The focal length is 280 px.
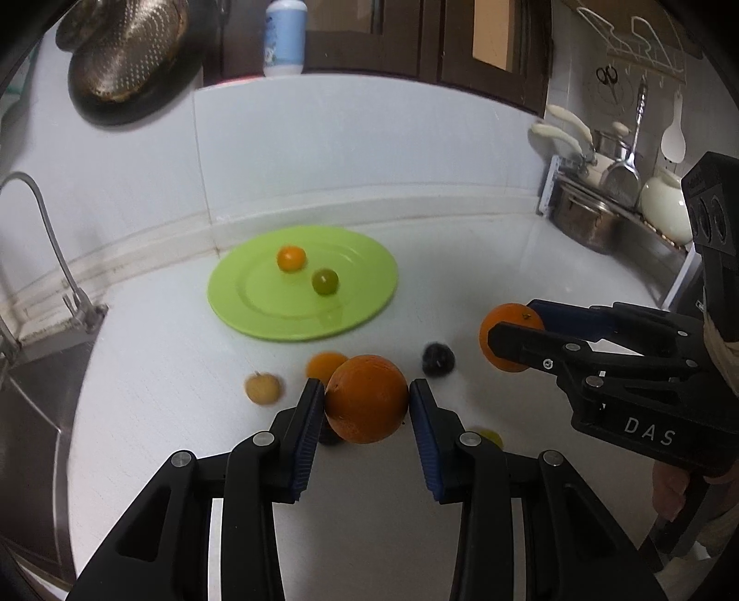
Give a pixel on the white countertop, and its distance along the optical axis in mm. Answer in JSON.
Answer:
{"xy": [461, 286], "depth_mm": 332}

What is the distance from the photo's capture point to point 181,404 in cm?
19.4

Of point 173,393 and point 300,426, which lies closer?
point 300,426

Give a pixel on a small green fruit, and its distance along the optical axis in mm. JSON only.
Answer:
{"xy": [324, 281], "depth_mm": 286}

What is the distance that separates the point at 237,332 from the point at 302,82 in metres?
0.330

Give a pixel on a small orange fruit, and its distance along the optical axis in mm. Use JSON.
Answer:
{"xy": [291, 259], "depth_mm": 316}

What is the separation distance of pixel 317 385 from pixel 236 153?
1.162ft

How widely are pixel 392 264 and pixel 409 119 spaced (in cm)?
25.5

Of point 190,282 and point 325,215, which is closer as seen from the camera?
point 190,282

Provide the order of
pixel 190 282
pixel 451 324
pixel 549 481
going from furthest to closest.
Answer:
1. pixel 190 282
2. pixel 451 324
3. pixel 549 481

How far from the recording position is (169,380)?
0.209 meters

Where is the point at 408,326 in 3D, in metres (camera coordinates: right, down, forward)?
(0.042, 0.012, 0.277)

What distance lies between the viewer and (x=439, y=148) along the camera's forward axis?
419mm

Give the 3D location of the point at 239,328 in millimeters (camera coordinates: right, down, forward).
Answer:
(-115, 13, 239)

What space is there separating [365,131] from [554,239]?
43.5 cm

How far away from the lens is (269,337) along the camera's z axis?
23.4 centimetres

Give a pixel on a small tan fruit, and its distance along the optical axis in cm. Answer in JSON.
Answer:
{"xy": [262, 388], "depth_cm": 19.3}

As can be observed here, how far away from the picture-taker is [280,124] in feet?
1.014

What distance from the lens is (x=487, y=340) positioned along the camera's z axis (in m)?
0.141

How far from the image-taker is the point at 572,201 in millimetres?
460

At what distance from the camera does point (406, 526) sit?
141 millimetres
